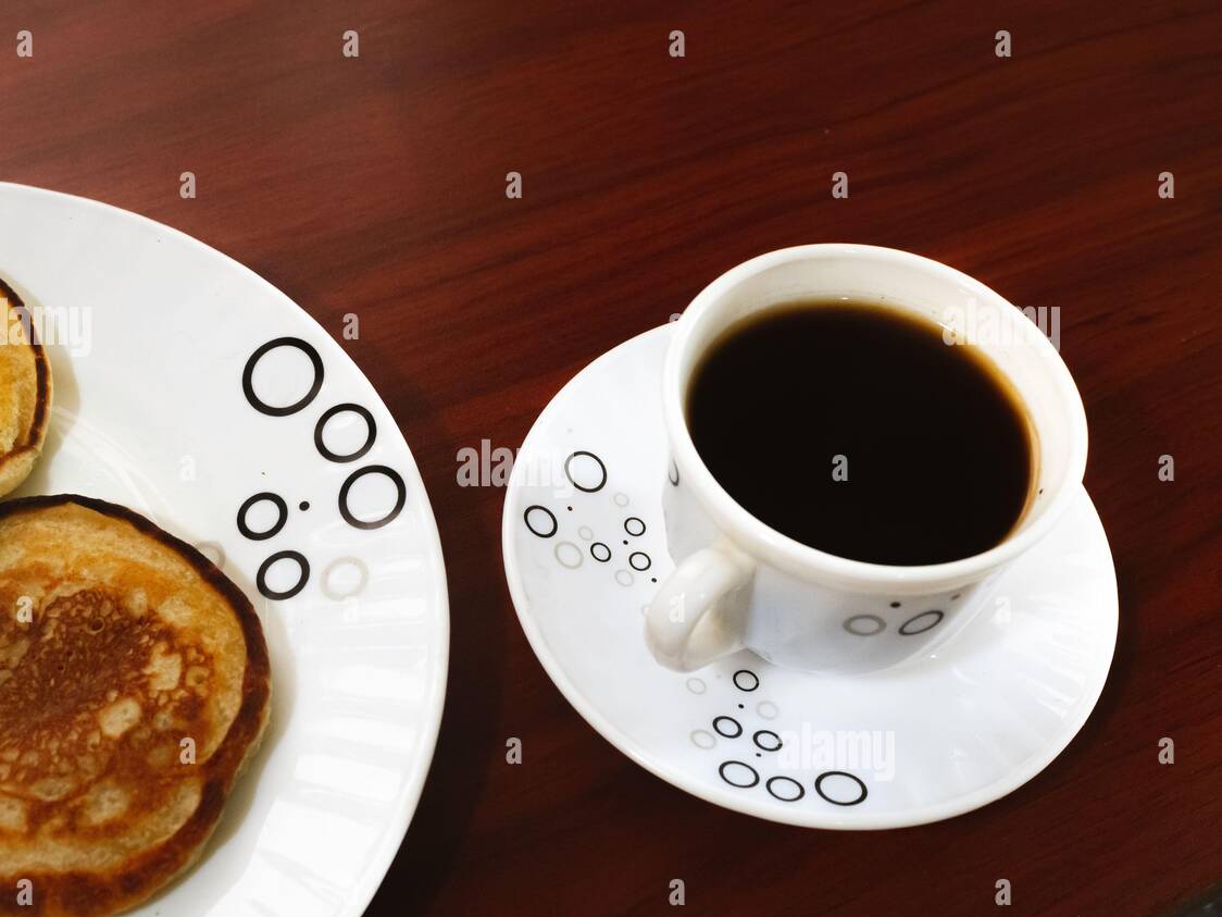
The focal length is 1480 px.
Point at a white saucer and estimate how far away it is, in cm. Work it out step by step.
Pixel: (753, 699)
Edges: (502, 530), (1062, 746)
Span in the image = sqrt((1062 - 502)**2 + (746 - 530)**2) = 600 px
True span ~ 13.4 cm
Depth = focal length * true span / span in the image = 1480 * 13.4 / 600 = 33.1 cm
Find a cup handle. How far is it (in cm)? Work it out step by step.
Pixel: (697, 611)
Edges: (671, 668), (723, 550)
Span in the image = sqrt((723 - 671)**2 + (668 - 550)**2) = 129 px
True span ~ 2.6 cm
Depth = focal length * true span / span in the image = 1480 * 2.6 / 129 = 29.8 cm
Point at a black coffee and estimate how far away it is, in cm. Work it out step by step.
Pixel: (863, 432)
Edges: (694, 375), (1030, 491)
Span in the image = sqrt((1030 - 694)**2 + (491 - 375)**2) = 355 px
True span ~ 7.7 cm
Depth = focal length * true span / span in the image = 1480 * 7.7 / 355 = 32.1 cm
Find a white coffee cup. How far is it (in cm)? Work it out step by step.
Pixel: (796, 574)
Edges: (694, 668), (982, 286)
Span in the image = sqrt((982 - 694)**2 + (668 - 286)**2) = 478 px
True span ~ 10.0 cm
Depth = focal length * true span / span in the image = 1480 * 10.0 / 478 = 31.0 cm
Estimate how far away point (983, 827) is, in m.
0.34
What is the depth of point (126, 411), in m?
0.38
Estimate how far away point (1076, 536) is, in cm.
35.0
